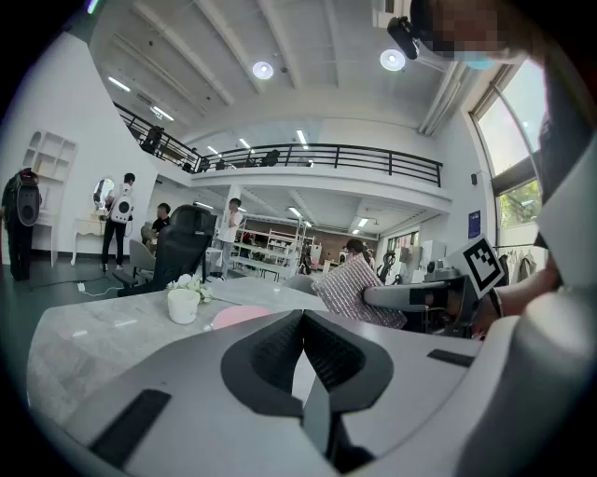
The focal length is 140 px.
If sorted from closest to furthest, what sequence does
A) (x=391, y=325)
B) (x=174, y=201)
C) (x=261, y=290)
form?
(x=391, y=325), (x=261, y=290), (x=174, y=201)

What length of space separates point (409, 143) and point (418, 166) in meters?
0.674

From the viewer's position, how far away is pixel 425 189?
2.346 m

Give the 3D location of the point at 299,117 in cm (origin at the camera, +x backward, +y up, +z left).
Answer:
(-321.6, 350.1, 5.2)

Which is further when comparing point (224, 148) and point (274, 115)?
point (224, 148)

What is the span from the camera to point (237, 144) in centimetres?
403.0

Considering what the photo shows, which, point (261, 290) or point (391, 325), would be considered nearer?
point (391, 325)

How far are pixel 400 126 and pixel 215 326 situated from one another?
5092 millimetres

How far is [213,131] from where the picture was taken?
3.676m

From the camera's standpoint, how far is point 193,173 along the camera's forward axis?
158.93 inches

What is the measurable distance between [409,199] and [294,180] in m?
2.569

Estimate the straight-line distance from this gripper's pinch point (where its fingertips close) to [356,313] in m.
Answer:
0.099

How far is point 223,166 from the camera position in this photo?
3.963 metres

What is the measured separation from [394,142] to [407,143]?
0.362 m

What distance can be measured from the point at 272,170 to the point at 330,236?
3.498 metres

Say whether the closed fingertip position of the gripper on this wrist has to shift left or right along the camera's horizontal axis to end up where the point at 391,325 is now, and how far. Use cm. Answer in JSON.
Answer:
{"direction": "right", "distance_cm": 11.6}

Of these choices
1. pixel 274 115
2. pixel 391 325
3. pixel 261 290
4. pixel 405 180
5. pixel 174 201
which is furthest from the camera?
pixel 174 201

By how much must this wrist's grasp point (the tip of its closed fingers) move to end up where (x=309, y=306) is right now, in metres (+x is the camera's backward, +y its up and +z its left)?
(-0.634, -0.313, -0.034)

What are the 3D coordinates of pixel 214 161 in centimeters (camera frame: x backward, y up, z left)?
(-416.2, 286.8, 313.1)

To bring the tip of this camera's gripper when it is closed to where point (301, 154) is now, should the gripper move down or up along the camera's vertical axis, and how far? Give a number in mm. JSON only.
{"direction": "up", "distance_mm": 2341}

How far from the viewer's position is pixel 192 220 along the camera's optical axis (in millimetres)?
777

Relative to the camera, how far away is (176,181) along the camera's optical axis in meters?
3.470

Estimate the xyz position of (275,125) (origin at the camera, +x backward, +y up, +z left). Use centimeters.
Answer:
(-344.4, 346.2, 77.4)

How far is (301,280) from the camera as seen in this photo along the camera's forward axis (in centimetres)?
116.2

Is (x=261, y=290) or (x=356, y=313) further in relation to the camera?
(x=261, y=290)

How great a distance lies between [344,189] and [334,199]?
1.140m

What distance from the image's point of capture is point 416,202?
7.975 feet
